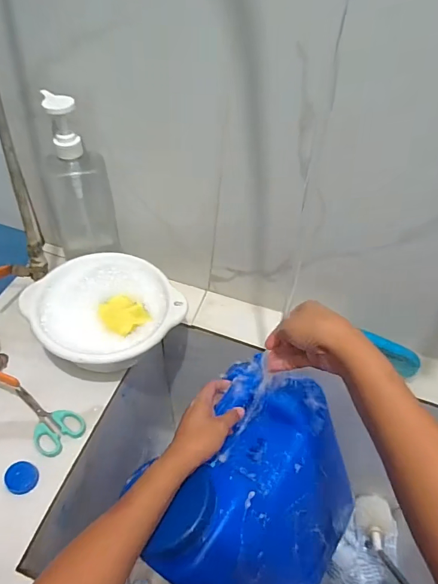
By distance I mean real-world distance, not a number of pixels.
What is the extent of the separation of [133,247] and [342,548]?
754 millimetres

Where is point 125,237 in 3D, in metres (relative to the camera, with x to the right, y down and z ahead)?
(-0.157, -0.086, 0.680)

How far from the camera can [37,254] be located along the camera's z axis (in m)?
0.598

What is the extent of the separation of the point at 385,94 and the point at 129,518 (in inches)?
19.56

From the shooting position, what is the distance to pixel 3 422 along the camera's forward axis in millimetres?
508

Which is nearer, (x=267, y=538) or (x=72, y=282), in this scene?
(x=267, y=538)

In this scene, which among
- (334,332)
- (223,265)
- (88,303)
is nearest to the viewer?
(334,332)

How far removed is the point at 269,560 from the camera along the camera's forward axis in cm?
46.6

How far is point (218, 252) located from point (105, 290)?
187 mm

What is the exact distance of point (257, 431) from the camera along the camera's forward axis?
0.541 meters

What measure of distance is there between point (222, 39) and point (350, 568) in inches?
36.62

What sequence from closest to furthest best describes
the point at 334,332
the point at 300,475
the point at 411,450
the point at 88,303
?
the point at 411,450 < the point at 334,332 < the point at 300,475 < the point at 88,303

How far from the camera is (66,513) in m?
0.469

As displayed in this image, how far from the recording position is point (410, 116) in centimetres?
46.9

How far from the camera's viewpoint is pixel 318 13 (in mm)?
446

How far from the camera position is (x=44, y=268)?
615mm

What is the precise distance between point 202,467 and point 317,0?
1.641ft

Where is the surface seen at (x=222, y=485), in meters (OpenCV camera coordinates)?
(0.005, 0.232, 0.447)

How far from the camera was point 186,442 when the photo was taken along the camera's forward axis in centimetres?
42.6

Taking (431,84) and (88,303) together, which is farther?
(88,303)

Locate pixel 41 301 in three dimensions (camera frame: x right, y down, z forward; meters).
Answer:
(-0.257, 0.016, 0.565)

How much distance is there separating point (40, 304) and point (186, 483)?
1.065 feet

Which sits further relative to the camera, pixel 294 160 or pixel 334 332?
pixel 294 160
